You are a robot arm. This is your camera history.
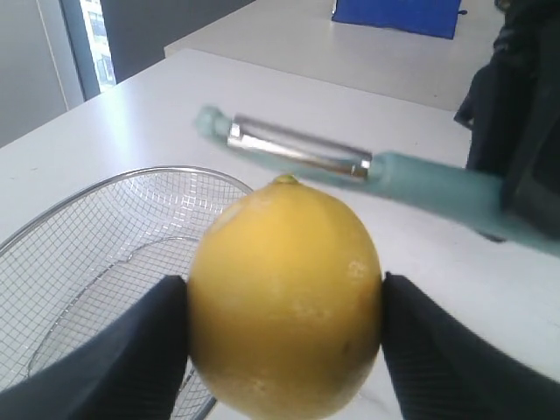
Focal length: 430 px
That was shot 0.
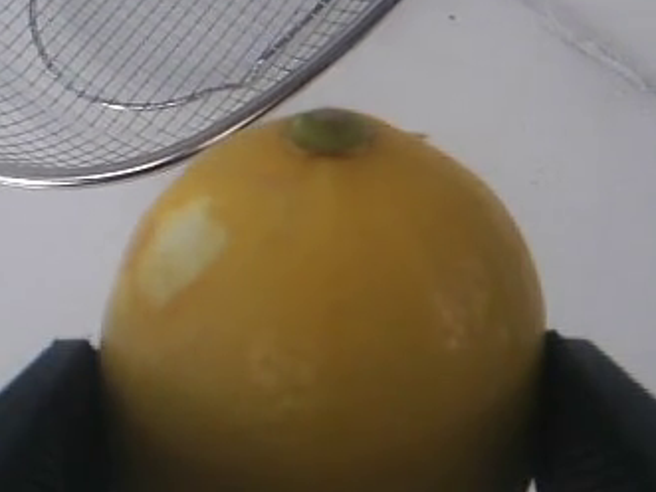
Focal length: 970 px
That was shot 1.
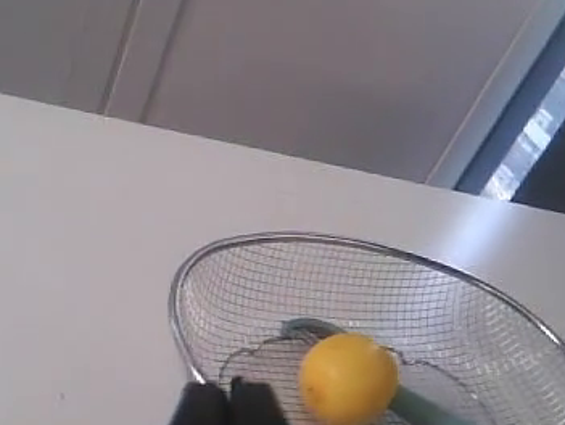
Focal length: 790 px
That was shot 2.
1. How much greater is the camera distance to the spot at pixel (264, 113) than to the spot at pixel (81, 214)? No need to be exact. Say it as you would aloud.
fifty-four centimetres
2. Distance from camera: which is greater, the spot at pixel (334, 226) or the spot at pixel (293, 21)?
the spot at pixel (293, 21)
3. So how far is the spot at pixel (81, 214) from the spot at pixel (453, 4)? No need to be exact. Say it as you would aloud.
seventy-one centimetres
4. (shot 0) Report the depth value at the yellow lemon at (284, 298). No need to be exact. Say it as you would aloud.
ten centimetres
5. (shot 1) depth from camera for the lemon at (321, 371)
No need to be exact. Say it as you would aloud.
ten centimetres
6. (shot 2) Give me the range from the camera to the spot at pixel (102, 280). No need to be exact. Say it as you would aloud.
fifty-three centimetres
